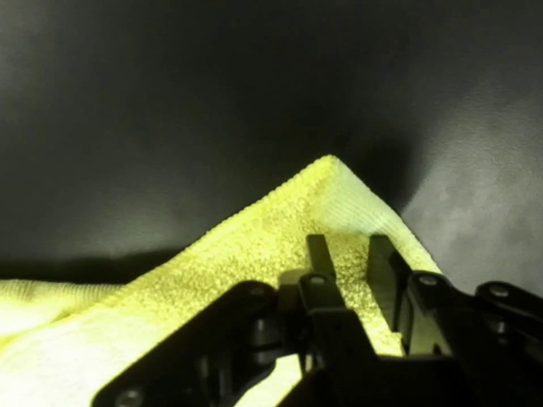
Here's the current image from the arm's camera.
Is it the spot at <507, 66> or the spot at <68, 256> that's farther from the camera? The spot at <68, 256>
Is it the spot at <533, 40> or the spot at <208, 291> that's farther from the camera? The spot at <208, 291>
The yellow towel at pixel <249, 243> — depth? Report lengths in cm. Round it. About 17 centimeters
